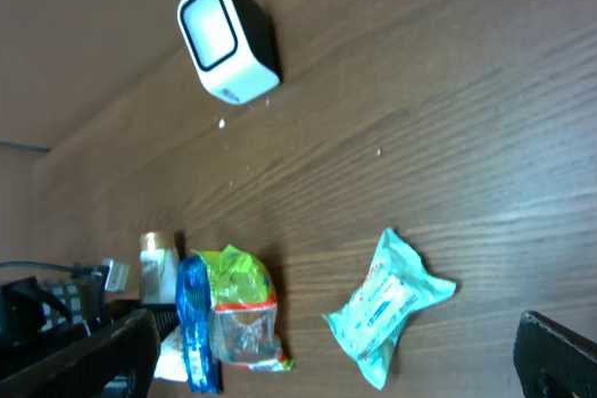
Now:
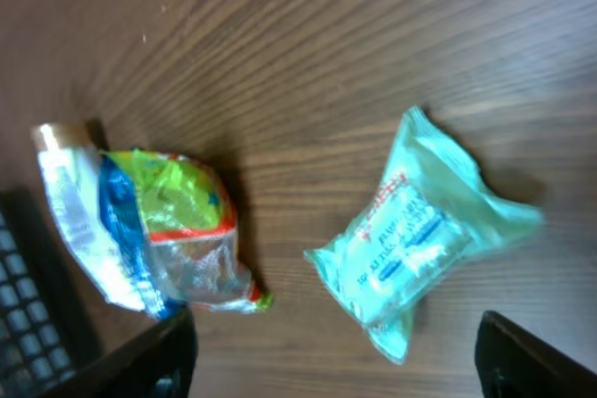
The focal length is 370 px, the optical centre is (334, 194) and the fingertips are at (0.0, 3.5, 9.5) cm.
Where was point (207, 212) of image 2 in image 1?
[261, 290]
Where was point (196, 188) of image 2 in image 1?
[257, 272]
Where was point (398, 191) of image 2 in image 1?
[379, 272]
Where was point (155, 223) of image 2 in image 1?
[222, 297]
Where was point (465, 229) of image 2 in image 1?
[414, 291]
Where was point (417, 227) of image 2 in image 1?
[389, 291]
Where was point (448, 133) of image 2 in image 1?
[406, 242]
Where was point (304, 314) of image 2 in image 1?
[316, 374]
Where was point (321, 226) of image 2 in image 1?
[333, 304]
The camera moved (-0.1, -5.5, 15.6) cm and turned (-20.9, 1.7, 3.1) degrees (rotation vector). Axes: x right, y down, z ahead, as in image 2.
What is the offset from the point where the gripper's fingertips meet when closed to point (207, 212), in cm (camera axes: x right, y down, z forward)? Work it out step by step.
In image 1: (261, 290)
Lens distortion: small
Without the rotation = (261, 290) rotated by (20.9, -1.7, -3.1) degrees = (253, 157)
Shift in y = 157 - 212 = -55 px
Pixels from centre = 157 - 194 = -37 px
Depth = (focal length · move down - pixels from centre · move ahead) / shift = (370 · (-5.5) - (-37) · 15.6) / (-55) = (-2035 - (-577.2)) / (-55) = -1457.8 / (-55) = 26.5 cm
Right of the camera = (x - centre x) · depth / focal length = (207 - 334) · 26.5 / 370 = -9.1 cm
Down from the camera = (y - centre y) · depth / focal length = (212 - 194) · 26.5 / 370 = 1.3 cm
From the fingertips = (right, down, depth) - fingertips = (-9.1, 1.3, 26.5) - (0.0, 3.5, 9.5) = (-9.1, -2.2, 17.0) cm
Between the fingers? no
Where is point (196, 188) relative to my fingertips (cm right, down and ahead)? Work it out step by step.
In image 1: (257, 272)
Lens distortion: small
Without the rotation = (257, 272) rotated by (20.9, -1.7, -3.1) degrees = (247, 140)
Shift in x = 247 - 196 = 51 px
Pixels from centre = 247 - 334 = -87 px
Depth = (focal length · move right - pixels from centre · move ahead) / shift = (370 · (-0.1) - (-87) · 15.6) / 51 = (-37 - (-1357.2)) / 51 = 1320.2 / 51 = 25.9 cm
Right of the camera = (x - centre x) · depth / focal length = (196 - 334) · 25.9 / 370 = -9.7 cm
Down from the camera = (y - centre y) · depth / focal length = (188 - 194) · 25.9 / 370 = -0.4 cm
From the fingertips = (right, down, depth) - fingertips = (-9.7, -0.4, 25.9) - (0.0, 3.5, 9.5) = (-9.7, -3.9, 16.4) cm
Between the fingers? no
